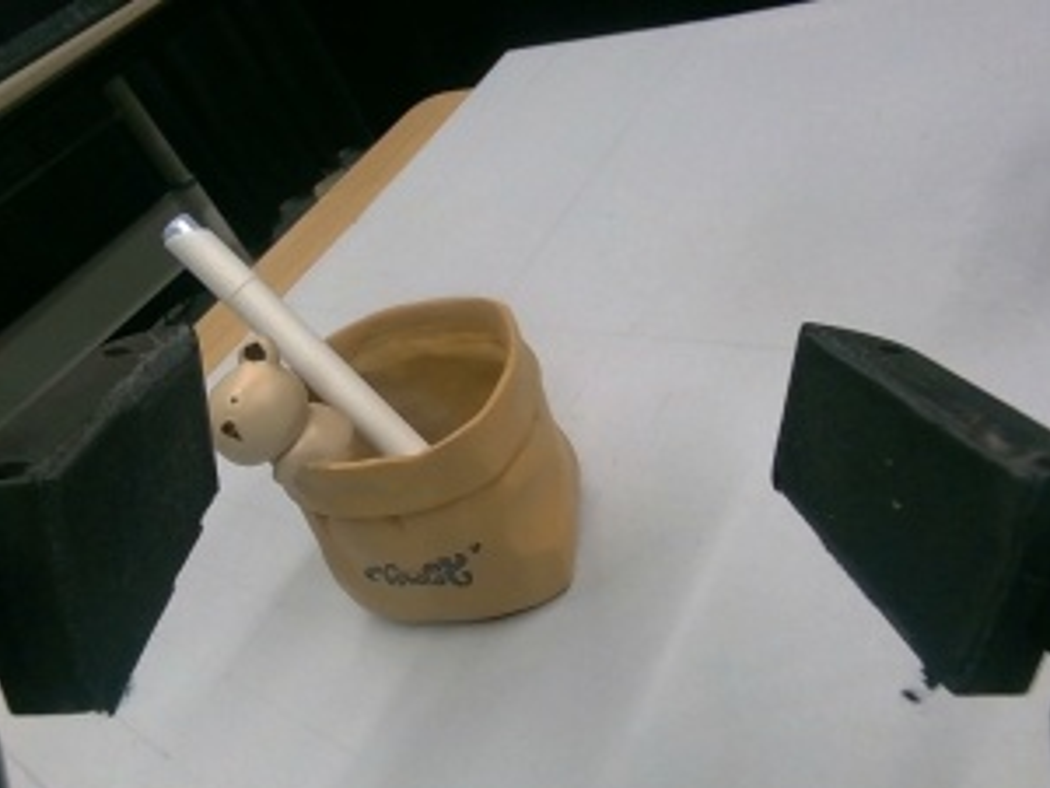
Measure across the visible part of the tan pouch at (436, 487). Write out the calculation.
Physical size ~ 9.7 cm
Edge pixels: (367, 317), (489, 615)
Size in pixels = sqrt((489 - 367)**2 + (615 - 317)**2) = 322 px
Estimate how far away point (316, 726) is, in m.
0.23
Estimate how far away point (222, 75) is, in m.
1.99
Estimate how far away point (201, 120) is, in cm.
195.5
